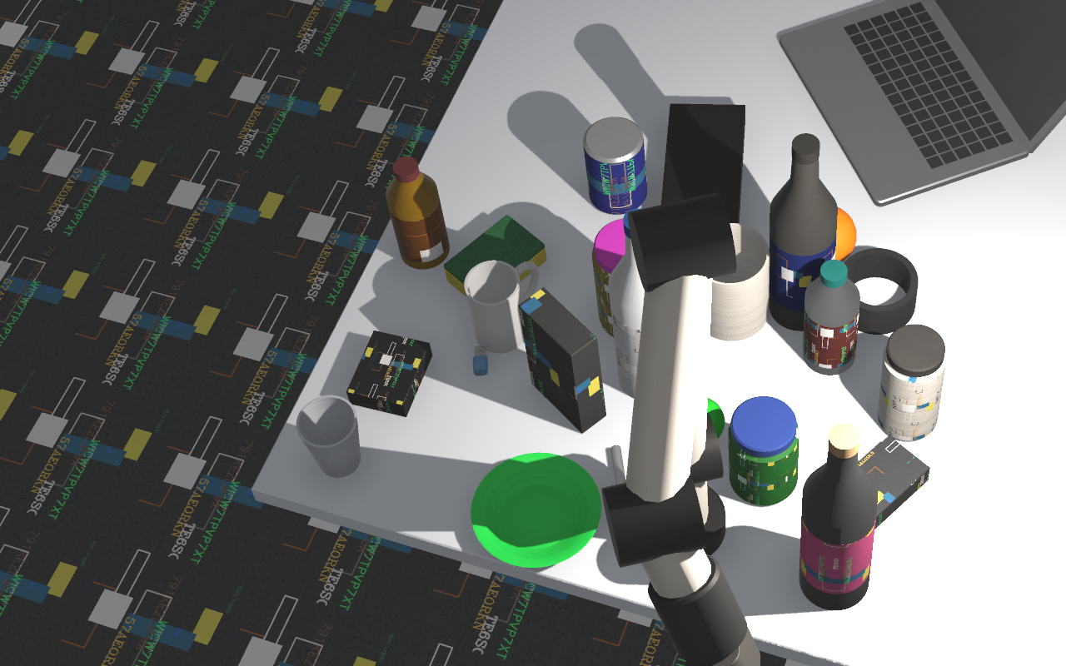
Distance from the roll of tape seen at x=892, y=271 to the box seen at x=390, y=373? -> 2 feet
What's the distance from my viewpoint to the roll of tape? -> 8 feet
I'd like the distance from the camera to the bottle seen at x=416, y=216. -> 8 feet
Would the box seen at x=390, y=373 make it through a 0.6 feet-wide passage? -> yes
width check, the bottle seen at x=416, y=216 vs 0.45 feet: is it wider -> no
Work out how far the box seen at x=390, y=373 is from the camera's viewpoint. -> 7 feet
